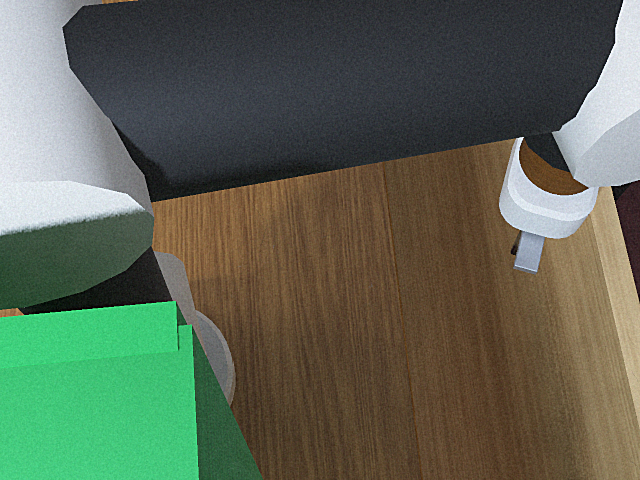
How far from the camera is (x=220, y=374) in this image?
625 millimetres

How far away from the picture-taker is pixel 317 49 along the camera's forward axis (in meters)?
0.271

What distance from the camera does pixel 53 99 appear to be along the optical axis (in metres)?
0.234

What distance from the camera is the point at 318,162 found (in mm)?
293

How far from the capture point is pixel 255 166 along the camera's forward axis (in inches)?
11.10

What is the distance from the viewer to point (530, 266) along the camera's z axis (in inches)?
18.75

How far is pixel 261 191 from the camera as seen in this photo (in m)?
0.728

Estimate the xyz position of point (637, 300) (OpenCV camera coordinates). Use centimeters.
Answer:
(21.8, 4.2, 53.3)

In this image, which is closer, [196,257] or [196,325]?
[196,325]

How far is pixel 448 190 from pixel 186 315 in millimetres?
562

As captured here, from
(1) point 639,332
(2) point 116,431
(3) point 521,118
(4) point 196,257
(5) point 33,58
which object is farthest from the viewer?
(4) point 196,257

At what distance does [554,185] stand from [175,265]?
26.3 cm

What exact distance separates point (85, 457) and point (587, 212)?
1.165ft

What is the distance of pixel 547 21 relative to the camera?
297 mm

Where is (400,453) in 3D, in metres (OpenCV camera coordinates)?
(0.066, 0.176, 0.639)

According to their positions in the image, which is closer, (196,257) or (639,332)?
(639,332)

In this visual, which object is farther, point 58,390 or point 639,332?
point 639,332

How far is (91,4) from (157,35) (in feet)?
0.124

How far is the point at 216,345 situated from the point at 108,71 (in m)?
0.409

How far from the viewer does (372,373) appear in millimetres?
664

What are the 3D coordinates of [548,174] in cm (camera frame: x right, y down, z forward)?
(12.9, -3.7, 43.7)

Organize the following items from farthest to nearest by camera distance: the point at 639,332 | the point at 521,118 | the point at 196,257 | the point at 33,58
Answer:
the point at 196,257
the point at 639,332
the point at 521,118
the point at 33,58

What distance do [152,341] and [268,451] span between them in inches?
18.75
